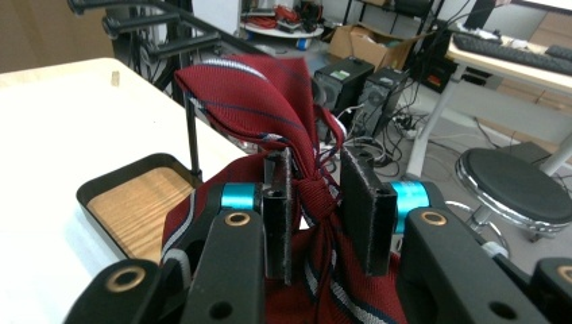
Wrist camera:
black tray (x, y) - (x=131, y=203)
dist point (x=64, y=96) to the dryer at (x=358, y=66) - can't see any dryer
